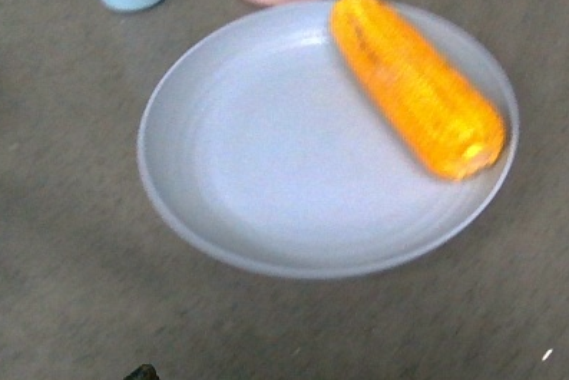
How wide does the hand have to open to take the corn? Measure in mm. Answer: 47
the depth at the corn? Measure in mm. Answer: 309
